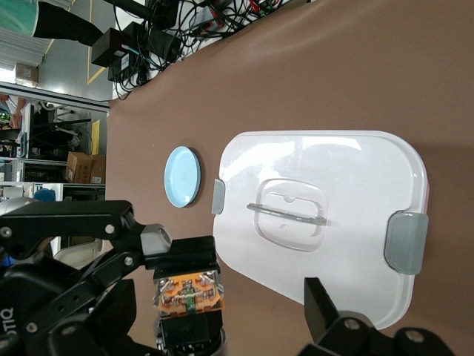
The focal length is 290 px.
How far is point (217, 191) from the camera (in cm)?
52.0
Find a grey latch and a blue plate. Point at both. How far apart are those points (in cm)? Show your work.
Grey latch: at (407, 230), depth ≈ 29.9 cm
Blue plate: at (183, 168), depth ≈ 87.3 cm
Offset across the image ≈ 35.6 cm
Depth offset = 87.3 − 29.9 = 57.4 cm
Straight-line distance = √(offset across the image² + depth offset²) = √(35.6² + 57.4²) = 67.5 cm
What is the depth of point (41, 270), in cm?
12.9
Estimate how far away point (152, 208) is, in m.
1.027
